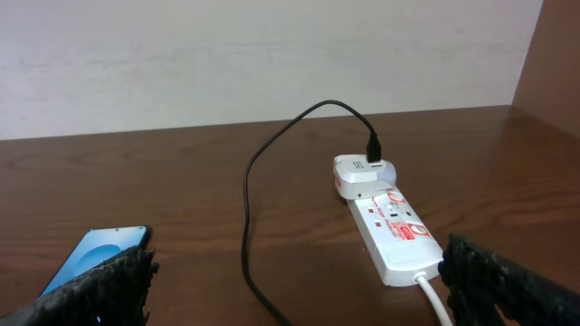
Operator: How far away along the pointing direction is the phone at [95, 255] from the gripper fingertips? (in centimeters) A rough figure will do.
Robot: 17
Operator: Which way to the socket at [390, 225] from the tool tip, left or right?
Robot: right
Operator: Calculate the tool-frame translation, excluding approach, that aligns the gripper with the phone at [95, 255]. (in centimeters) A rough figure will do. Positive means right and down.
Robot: (-21, 15)
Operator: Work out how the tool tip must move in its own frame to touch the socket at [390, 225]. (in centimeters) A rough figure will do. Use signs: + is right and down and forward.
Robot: (11, 12, 18)
